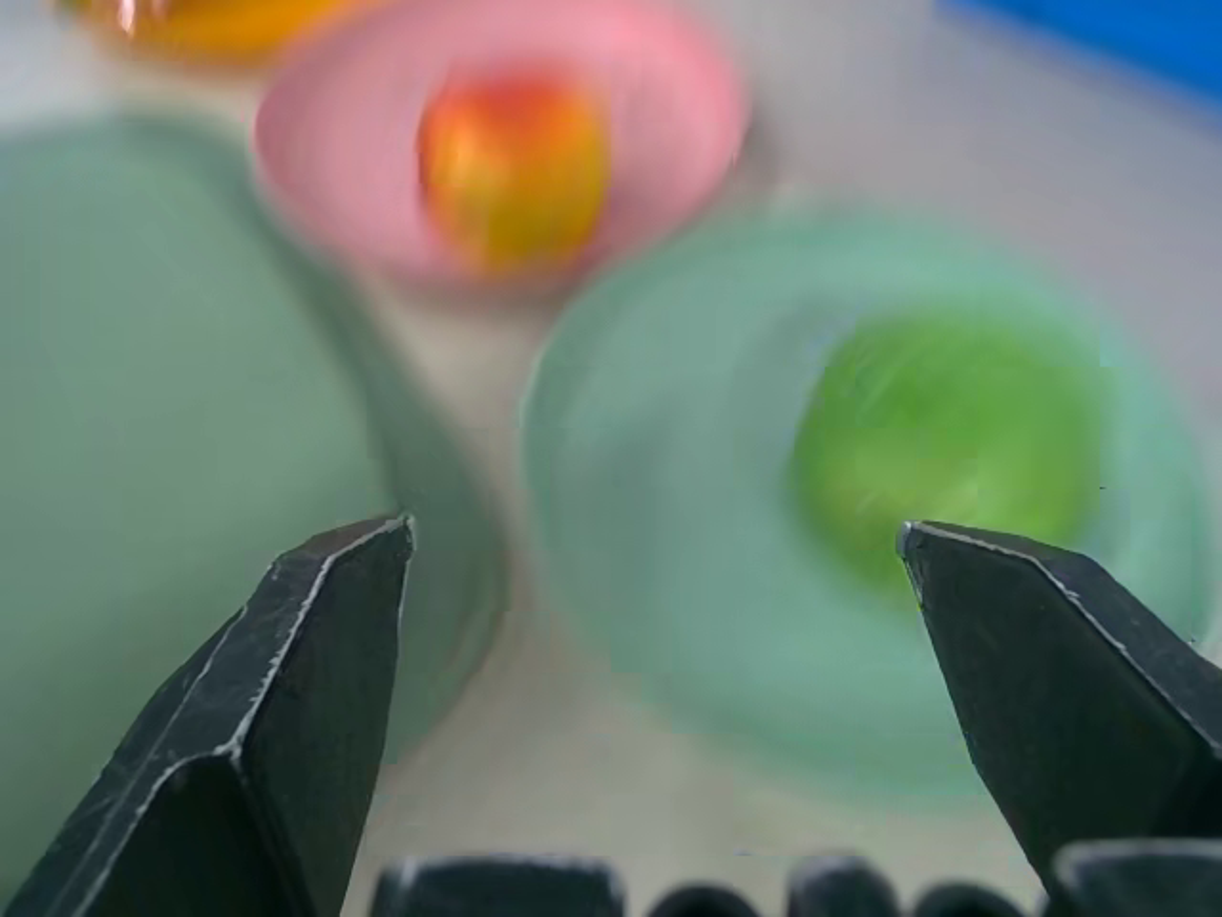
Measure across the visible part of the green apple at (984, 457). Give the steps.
Actual size ≈ 9.1 cm
Edges: (793, 457), (1096, 457)
Size in the image = 1096 - 793 = 303 px
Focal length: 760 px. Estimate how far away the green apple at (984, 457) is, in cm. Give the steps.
Distance = focal length * actual size / size in the image = 760 * 9.1 / 303 = 22.8 cm
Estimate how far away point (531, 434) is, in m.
0.235
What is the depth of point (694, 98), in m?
0.320
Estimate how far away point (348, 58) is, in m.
0.322
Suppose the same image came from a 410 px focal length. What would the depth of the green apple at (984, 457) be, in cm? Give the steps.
Distance = focal length * actual size / size in the image = 410 * 9.1 / 303 = 12.3 cm
